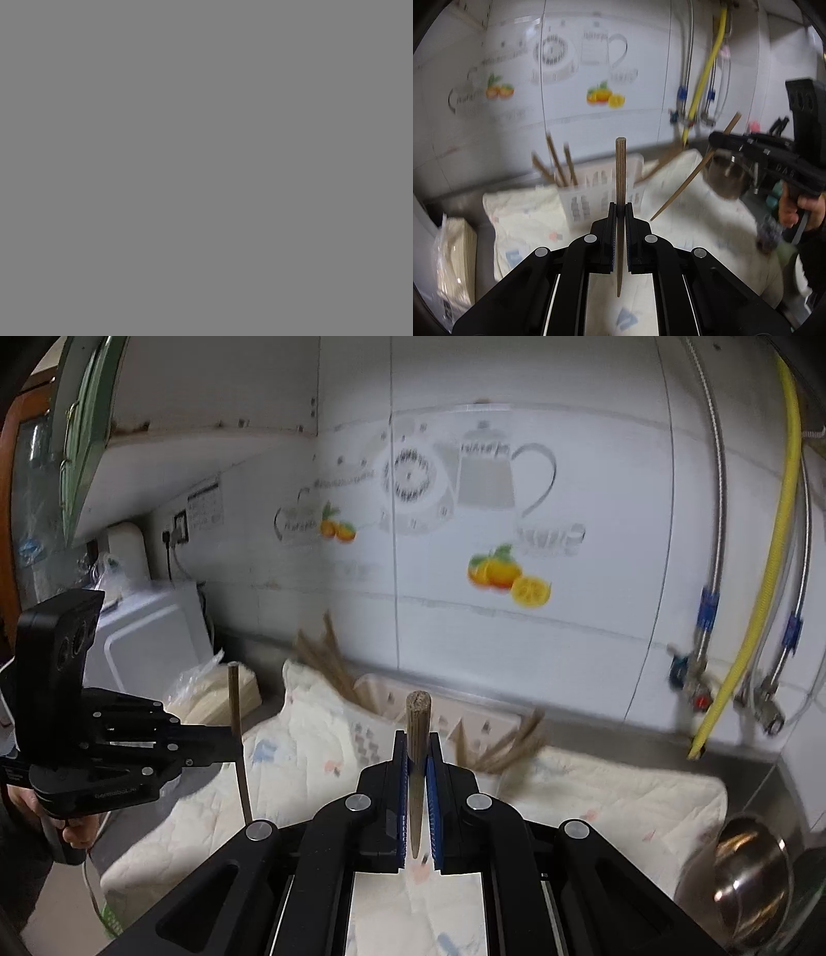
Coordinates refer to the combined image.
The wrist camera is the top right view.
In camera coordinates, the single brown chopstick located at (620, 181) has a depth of 11.4 cm.
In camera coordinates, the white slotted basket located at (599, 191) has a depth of 29.5 cm.
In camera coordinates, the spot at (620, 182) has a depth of 11.4 cm.
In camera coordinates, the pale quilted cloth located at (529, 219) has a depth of 33.7 cm.
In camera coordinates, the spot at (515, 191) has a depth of 31.0 cm.
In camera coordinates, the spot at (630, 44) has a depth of 29.8 cm.
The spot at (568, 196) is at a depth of 27.7 cm.
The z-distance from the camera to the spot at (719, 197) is 45.9 cm.
